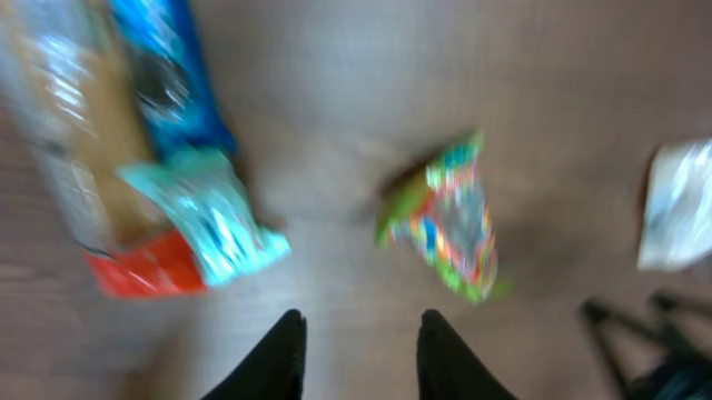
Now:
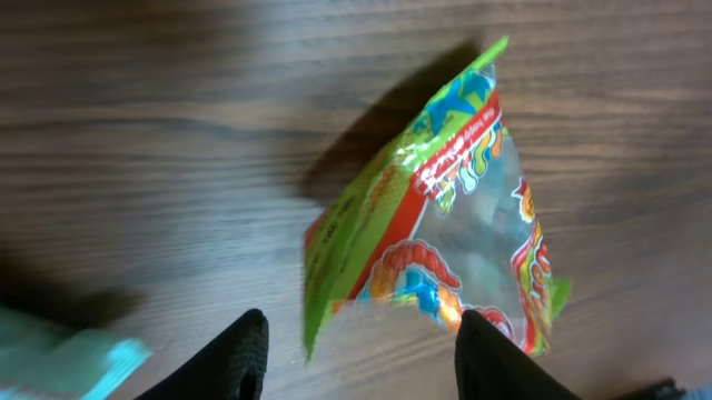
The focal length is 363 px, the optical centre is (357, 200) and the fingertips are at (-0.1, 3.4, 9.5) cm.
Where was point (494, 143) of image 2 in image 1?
[472, 186]
